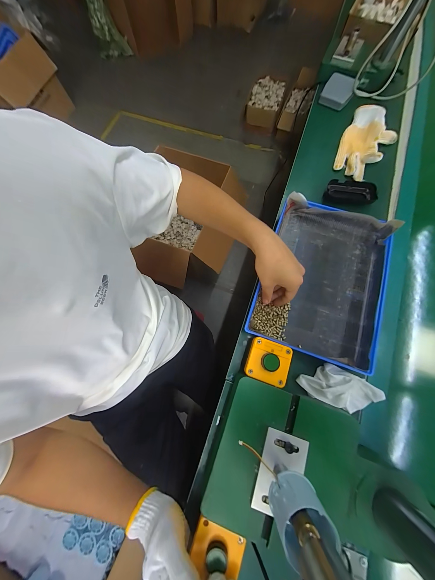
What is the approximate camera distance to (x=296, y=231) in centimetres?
45.3

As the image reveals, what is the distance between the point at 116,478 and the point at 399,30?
1217mm

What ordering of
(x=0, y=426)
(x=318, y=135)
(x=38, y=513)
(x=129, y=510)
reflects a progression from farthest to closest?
(x=38, y=513), (x=318, y=135), (x=129, y=510), (x=0, y=426)

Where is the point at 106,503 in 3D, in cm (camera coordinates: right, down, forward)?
(-17.5, 33.8, 30.7)

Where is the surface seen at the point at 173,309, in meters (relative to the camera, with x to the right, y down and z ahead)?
(-0.122, 0.054, 0.537)

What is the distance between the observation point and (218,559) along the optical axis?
25.5cm

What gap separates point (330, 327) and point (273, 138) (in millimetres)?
1668

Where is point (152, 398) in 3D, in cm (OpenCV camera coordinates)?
(-17.6, 29.7, 52.8)

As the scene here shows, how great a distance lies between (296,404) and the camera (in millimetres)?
314

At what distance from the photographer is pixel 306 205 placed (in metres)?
0.435

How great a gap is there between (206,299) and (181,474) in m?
0.844

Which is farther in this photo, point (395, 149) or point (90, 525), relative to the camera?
point (90, 525)

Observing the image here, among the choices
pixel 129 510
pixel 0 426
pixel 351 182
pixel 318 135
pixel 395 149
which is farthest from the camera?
pixel 318 135

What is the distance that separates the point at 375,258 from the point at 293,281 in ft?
0.798

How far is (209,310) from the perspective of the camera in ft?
3.998

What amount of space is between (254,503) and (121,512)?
8.24 inches

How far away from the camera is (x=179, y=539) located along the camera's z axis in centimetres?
25.8

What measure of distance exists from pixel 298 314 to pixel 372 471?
9.83 inches

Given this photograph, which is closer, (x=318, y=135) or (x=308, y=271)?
(x=308, y=271)

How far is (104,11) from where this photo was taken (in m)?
1.565

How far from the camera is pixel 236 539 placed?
0.867ft

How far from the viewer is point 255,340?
0.336 m

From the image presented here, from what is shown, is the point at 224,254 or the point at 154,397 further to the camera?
the point at 224,254
